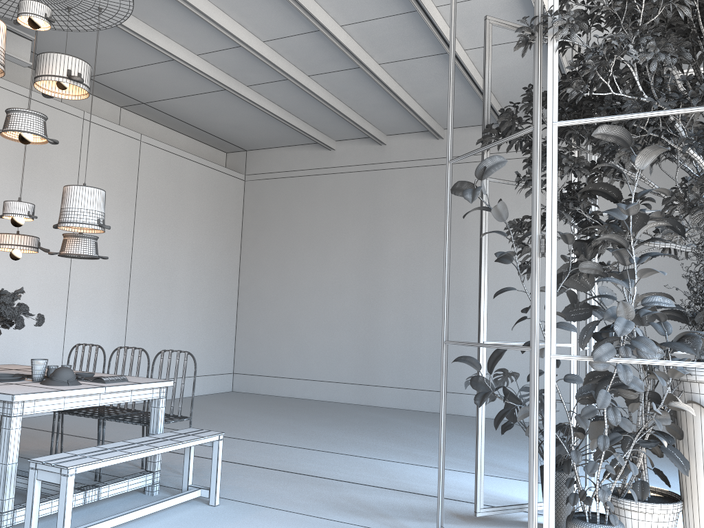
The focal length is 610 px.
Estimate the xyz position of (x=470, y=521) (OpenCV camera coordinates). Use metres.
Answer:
(0.77, 1.68, 3.97)

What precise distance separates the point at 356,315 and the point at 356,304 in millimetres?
177

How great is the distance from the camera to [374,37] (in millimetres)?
6554

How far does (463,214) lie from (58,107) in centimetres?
570

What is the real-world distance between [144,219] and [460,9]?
5.35 metres

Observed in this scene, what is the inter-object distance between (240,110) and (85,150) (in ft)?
7.40

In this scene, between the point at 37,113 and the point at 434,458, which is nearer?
the point at 37,113

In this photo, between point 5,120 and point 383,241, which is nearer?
point 5,120

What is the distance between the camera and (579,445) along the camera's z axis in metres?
3.97

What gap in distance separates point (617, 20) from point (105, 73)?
21.3 ft

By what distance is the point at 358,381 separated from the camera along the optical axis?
9.65 m

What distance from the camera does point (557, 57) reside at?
299 centimetres

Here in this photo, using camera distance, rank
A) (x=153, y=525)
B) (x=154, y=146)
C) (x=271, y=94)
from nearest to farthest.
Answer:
(x=153, y=525) < (x=271, y=94) < (x=154, y=146)

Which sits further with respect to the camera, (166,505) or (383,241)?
(383,241)

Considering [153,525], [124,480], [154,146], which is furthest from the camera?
[154,146]

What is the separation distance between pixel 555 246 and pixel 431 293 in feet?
21.0

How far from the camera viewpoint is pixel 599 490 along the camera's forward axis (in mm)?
3082

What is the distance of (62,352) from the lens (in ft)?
25.0

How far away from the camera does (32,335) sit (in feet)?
23.8

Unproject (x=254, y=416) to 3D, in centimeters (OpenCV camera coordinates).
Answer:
(-128, 200, 800)

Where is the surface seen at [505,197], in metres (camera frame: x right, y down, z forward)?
(2.25, -0.97, 8.94)

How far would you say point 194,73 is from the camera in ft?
25.3

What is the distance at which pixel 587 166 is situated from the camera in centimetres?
378
